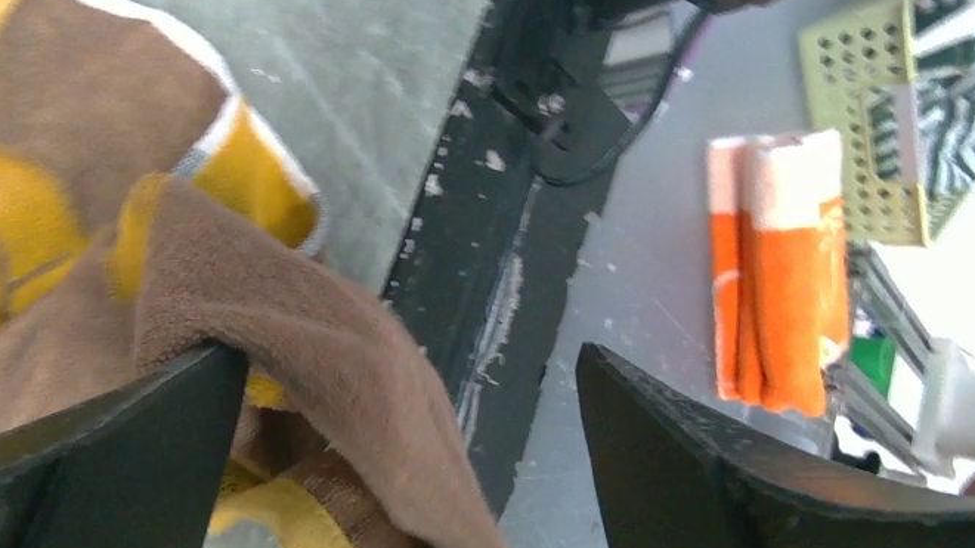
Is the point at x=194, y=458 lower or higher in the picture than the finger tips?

Lower.

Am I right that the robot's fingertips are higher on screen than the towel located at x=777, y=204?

Nope.

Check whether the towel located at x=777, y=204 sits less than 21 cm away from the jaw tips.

Nope.

